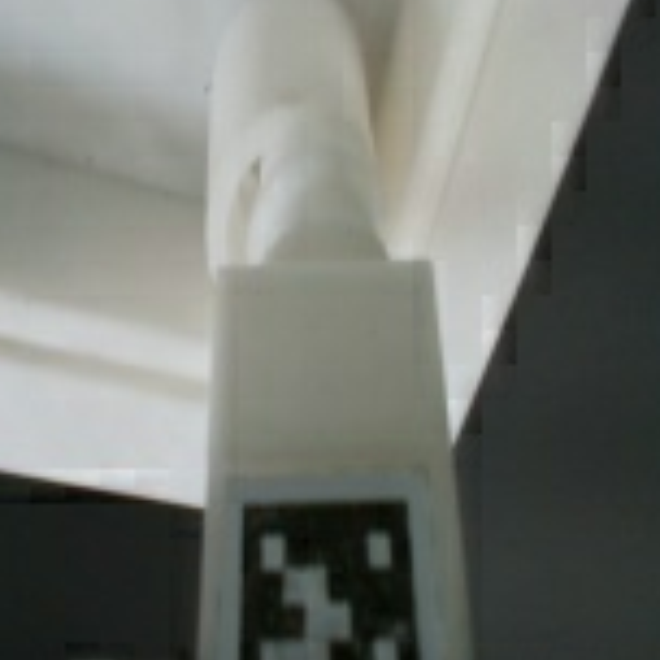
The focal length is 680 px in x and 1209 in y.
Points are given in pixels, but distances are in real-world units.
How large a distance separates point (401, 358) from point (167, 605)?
162mm

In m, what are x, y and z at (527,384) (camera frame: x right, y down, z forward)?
(0.056, 0.009, 0.200)

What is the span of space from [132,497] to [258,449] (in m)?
0.134

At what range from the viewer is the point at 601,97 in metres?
0.163

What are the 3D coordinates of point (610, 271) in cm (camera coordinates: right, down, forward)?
(7.3, -0.9, 18.6)

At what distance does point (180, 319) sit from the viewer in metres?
0.139

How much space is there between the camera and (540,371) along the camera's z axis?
19.8cm

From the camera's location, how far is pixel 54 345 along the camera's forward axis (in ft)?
0.442

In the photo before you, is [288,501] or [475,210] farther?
[475,210]

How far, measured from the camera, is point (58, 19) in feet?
0.442

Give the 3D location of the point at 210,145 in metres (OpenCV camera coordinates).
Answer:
(-0.024, -0.021, 0.135)

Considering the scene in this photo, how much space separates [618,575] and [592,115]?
11.8 cm

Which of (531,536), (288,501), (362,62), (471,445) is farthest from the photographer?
(531,536)

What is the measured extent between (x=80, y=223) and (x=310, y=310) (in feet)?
0.252

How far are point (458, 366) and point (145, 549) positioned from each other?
4.28 inches

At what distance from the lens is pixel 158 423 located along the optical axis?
14.7cm

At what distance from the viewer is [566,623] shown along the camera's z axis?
0.839 feet

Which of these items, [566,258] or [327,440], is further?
[566,258]

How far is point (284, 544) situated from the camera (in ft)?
0.244

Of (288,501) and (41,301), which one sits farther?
(41,301)

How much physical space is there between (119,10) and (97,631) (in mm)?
135

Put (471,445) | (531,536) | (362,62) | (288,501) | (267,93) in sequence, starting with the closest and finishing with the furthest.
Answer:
(288,501)
(267,93)
(362,62)
(471,445)
(531,536)

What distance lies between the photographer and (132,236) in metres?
0.145
